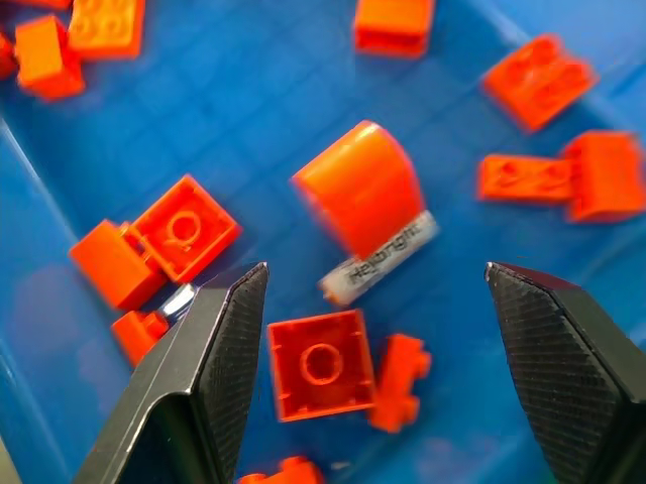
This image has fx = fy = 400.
- Now find how far the point at column 574, row 394 is from the point at column 250, row 333. I need it in mm. Answer in JSON.
- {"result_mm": 62}
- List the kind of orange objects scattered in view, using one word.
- Bricks
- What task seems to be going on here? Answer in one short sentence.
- The gripper seems to be reaching down to pick up a piece from a blue container.
- What's the distance from my viewpoint to the spot at column 380, row 259 in mm? Answer in JSON.
- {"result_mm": 140}
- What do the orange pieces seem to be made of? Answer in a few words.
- Hard, shiny plastic
- How far do you reckon the spot at column 380, row 259 is from the point at column 414, row 51 in mm? Answer in JSON.
- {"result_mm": 94}
